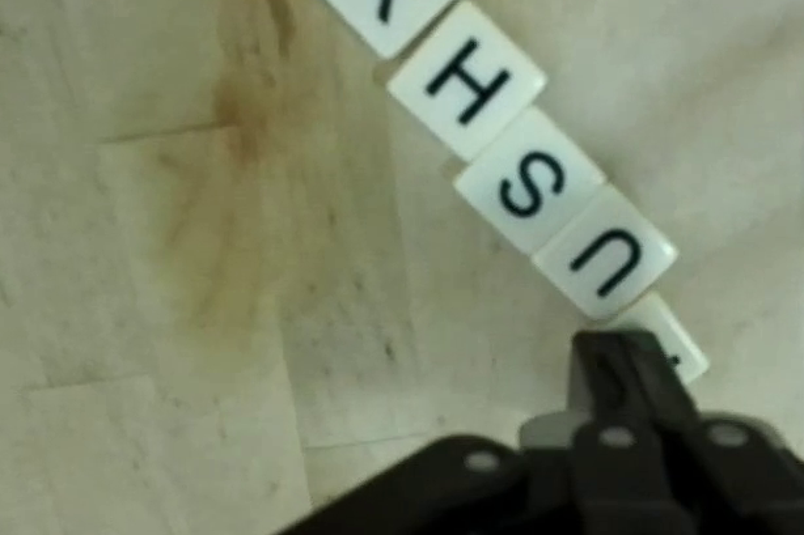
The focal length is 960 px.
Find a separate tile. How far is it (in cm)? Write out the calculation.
Location: (530, 179)
Endpoints: (490, 222), (571, 140)
Size in the image = √((571 - 490)² + (222 - 140)²) = 115 px
Actual size ≈ 1.9 cm
Distance = focal length × actual size / size in the image = 960 × 1.9 / 115 = 15.9 cm
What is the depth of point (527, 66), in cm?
15.1
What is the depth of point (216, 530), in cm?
18.2
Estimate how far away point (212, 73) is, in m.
0.15
